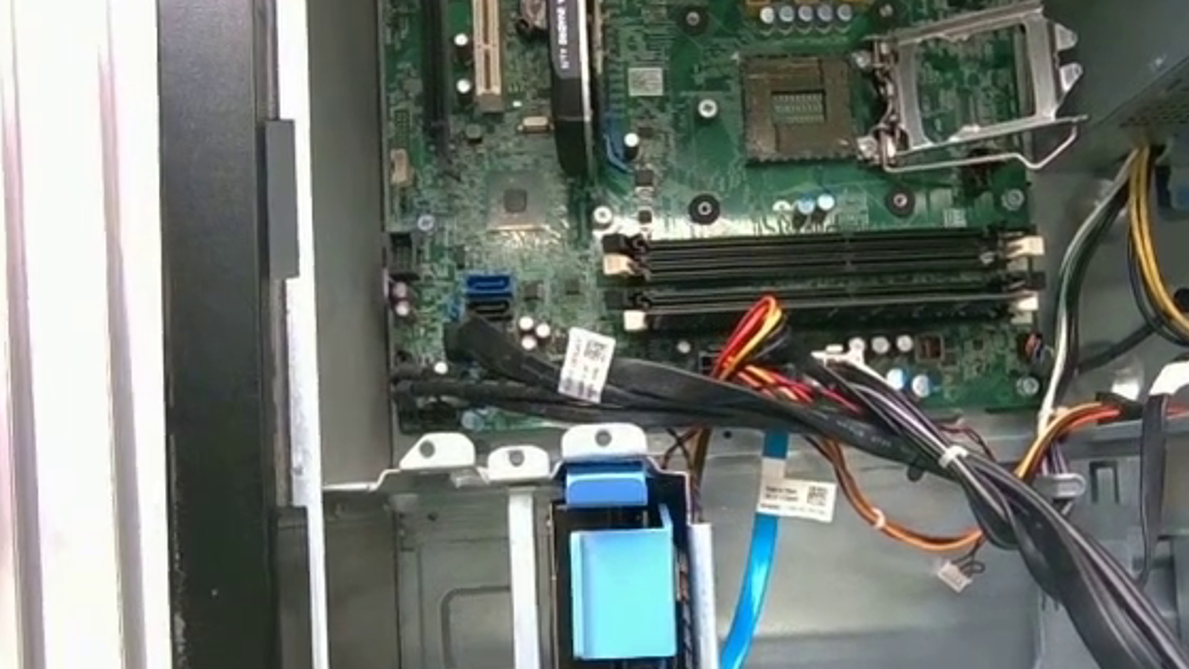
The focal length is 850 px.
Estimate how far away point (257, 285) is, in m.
0.158
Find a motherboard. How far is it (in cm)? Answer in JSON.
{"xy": [642, 136], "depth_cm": 32.1}
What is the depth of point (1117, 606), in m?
0.215
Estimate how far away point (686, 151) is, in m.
0.321
